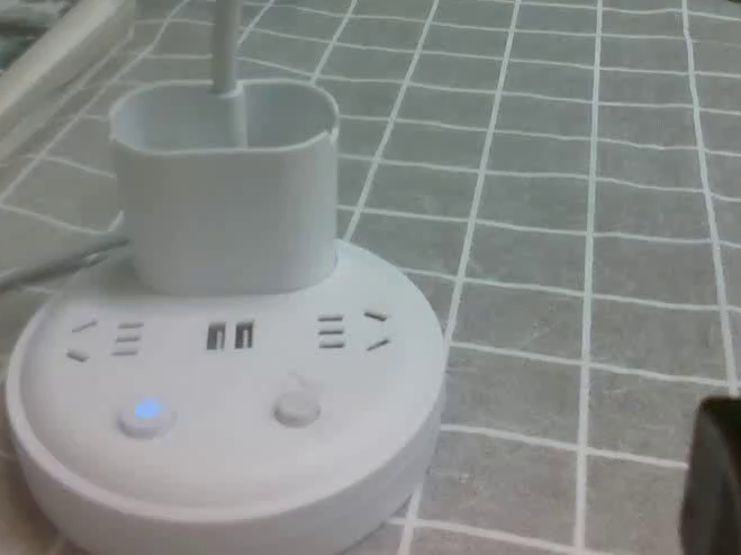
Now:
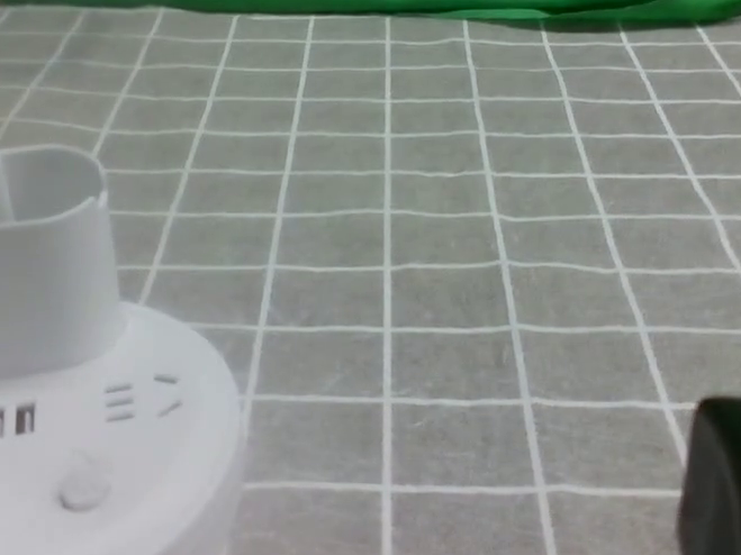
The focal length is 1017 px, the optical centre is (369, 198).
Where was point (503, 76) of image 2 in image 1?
[722, 52]
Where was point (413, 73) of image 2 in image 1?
[625, 42]
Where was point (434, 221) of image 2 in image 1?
[641, 193]
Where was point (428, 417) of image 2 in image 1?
[627, 386]
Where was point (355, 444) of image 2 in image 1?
[551, 401]
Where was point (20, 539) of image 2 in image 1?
[238, 445]
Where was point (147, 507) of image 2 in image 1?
[356, 432]
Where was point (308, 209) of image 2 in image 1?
[511, 168]
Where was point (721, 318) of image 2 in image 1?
out of view
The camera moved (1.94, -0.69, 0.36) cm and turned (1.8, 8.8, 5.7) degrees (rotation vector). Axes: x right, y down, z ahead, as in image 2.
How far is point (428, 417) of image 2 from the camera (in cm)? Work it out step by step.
In image 1: (627, 386)
Lens distortion: small
With the camera's turn undone = (627, 386) rotated by (-1.8, -8.8, -5.7) degrees = (485, 395)
Shift in x = 485 − 428 = 57 px
Pixels from centre = 485 − 369 = 116 px
Depth = (focal length × move right − pixels from centre × move ahead) / shift = (1017 × 1.94 − 116 × 0.36) / 57 = (1972.98 − 41.76) / 57 = 1931.22 / 57 = 33.9 cm
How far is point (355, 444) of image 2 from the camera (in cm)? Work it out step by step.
In image 1: (551, 401)
Lens distortion: small
With the camera's turn undone = (551, 401) rotated by (-1.8, -8.8, -5.7) degrees = (414, 419)
Shift in x = 414 − 355 = 59 px
Pixels from centre = 414 − 369 = 45 px
Depth = (focal length × move right − pixels from centre × move ahead) / shift = (1017 × 1.94 − 45 × 0.36) / 59 = (1972.98 − 16.2) / 59 = 1956.78 / 59 = 33.2 cm
